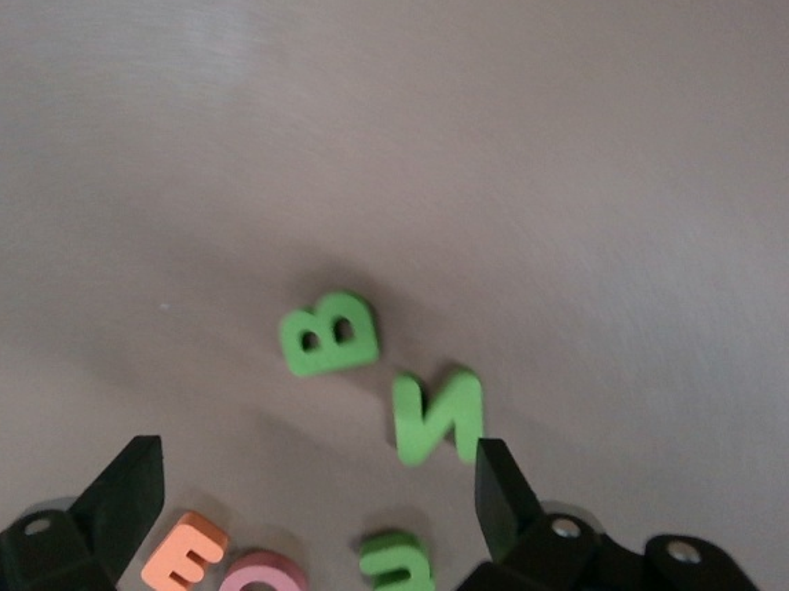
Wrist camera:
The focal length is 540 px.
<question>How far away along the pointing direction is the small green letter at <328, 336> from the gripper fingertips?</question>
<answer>around 1.8 cm</answer>
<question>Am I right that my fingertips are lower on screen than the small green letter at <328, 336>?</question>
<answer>yes</answer>
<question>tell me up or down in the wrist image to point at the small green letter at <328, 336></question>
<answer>up</answer>
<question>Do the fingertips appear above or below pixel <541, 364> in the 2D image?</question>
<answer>below</answer>
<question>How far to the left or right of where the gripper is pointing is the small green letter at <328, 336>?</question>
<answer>right: 0.2 cm</answer>
